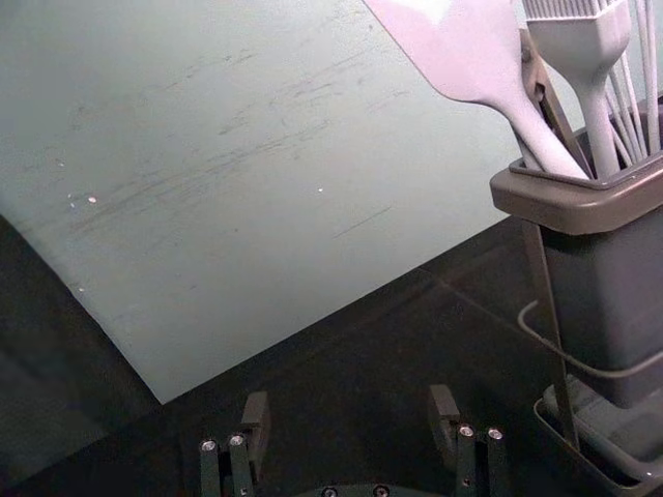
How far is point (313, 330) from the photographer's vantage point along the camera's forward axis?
426mm

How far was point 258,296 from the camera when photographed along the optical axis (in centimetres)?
72.7

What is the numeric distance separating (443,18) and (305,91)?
0.535 metres

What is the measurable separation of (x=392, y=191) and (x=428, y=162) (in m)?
0.088

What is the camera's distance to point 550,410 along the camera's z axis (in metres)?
0.255

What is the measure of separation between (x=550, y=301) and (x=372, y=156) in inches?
22.04

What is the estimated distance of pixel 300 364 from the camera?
0.388 m

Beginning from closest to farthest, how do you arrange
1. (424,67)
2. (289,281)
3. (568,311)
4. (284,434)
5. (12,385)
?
(424,67), (568,311), (284,434), (12,385), (289,281)

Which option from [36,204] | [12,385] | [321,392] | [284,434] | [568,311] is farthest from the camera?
[36,204]

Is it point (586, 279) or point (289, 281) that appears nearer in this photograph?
point (586, 279)

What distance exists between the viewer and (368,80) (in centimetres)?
67.4

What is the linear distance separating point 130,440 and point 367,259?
1.615 feet

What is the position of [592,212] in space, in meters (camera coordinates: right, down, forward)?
(0.088, -0.010, 0.137)

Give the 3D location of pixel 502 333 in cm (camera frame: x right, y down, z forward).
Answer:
(13.6, 7.3, 32.5)

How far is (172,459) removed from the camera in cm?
35.2

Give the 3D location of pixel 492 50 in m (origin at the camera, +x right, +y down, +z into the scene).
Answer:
(0.060, -0.072, 0.151)

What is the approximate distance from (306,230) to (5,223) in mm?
434

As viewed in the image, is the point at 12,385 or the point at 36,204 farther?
the point at 36,204

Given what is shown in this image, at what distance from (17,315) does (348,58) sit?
0.607 m

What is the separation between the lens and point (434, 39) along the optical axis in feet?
0.485

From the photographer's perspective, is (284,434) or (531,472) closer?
(531,472)

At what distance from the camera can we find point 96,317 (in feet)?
2.131

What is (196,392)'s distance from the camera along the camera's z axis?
41.4cm
